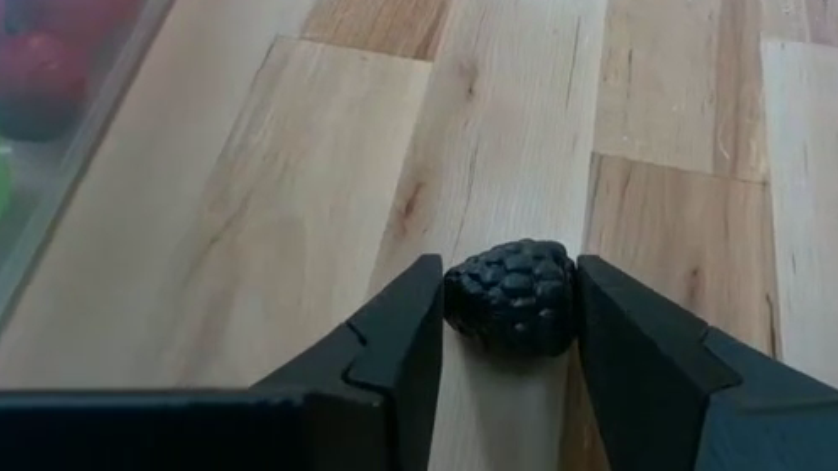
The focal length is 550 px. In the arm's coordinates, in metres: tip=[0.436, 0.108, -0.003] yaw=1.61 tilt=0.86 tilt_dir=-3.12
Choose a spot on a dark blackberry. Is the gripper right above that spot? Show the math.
Dark blackberry: pixel (512, 299)
Going straight down, the gripper lands at: (519, 285)
Gap right in the image ≈ -0.002 m
Gap up in the image ≈ -0.006 m
Image right, in the arm's axes = (cos(yaw), sin(yaw)) = (cos(1.61), sin(1.61)) = (-0.039, 0.999)
Image up, in the arm's axes = (-sin(yaw), cos(yaw)) = (-0.999, -0.039)
Move = gap right × image right + gap up × image up = -0.002 × (-0.039, 0.999) + (-0.006) × (-0.999, -0.039) = (0.006, -0.002) m
Target = tip + move = (0.436, 0.108) + (0.006, -0.002) = (0.442, 0.106) m
Distance to move = √(0.006² + (-0.002)²) = 0.006 m
Lined up (within 0.02 m)? 0.006 < 0.02, so yes
